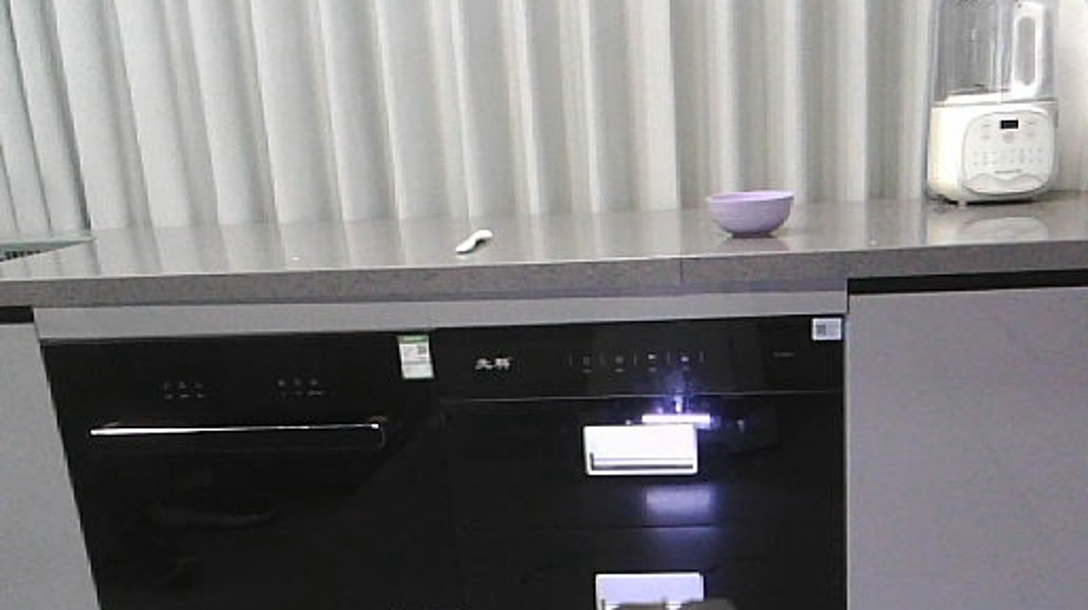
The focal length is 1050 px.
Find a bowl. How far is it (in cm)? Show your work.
Pixel: (753, 212)
Endpoints: (713, 213), (789, 213)
Apparent size = 789 - 713 = 76 px
Actual size ≈ 11.1 cm
Distance from the camera = focal length × actual size / apparent size = 1050 × 11.1 / 76 = 153.4 cm
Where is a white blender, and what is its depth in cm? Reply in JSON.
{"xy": [993, 112], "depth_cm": 171.9}
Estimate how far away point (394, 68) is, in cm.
200.6
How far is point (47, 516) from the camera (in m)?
1.63
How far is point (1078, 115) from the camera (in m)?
1.89
